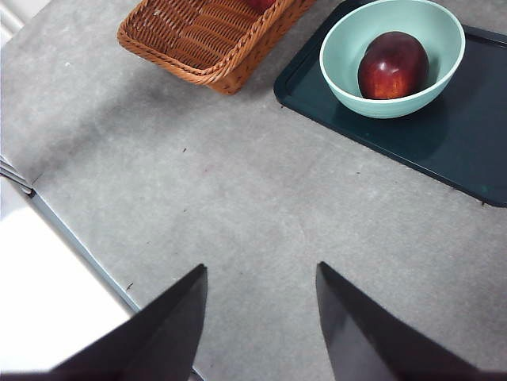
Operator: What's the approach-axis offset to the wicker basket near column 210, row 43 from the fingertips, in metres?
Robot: 0.398 m
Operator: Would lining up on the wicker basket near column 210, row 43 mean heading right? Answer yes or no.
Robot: no
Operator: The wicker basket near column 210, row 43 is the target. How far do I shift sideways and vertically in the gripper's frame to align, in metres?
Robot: left: 0.064 m, up: 0.080 m
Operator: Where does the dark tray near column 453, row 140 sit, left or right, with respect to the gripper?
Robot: right
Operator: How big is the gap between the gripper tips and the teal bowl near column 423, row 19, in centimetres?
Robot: 31.4 cm
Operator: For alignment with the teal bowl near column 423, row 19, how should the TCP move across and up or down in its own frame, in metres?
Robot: right: 0.149 m, up: 0.098 m
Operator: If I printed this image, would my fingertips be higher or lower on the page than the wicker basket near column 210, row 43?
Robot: lower
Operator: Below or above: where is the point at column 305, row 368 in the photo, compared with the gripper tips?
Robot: below
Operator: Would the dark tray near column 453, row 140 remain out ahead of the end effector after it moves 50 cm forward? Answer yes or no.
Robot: no
